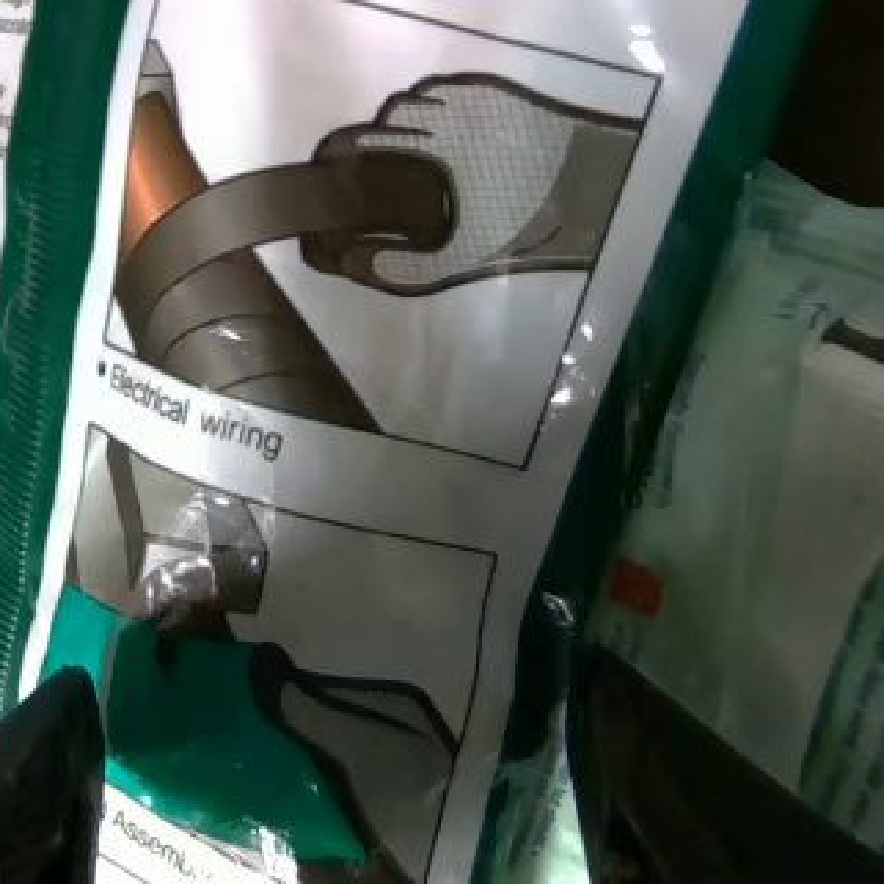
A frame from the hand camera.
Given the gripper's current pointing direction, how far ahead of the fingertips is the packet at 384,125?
0.7 cm

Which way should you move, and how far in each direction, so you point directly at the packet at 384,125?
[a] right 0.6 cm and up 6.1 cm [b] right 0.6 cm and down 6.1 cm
a

